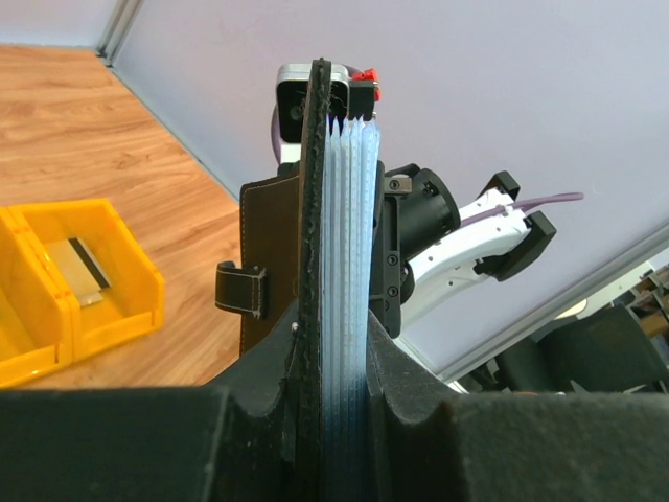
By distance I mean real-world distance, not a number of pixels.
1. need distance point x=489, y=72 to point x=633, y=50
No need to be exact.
0.21 meters
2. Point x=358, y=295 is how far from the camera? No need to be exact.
0.10 meters
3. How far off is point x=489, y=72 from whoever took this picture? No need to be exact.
0.76 meters
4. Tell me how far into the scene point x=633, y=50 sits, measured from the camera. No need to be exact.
0.68 meters
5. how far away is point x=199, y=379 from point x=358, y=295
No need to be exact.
0.56 meters
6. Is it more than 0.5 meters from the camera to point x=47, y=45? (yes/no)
yes
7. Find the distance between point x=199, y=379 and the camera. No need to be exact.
0.60 meters
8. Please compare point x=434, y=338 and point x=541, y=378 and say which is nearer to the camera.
point x=434, y=338
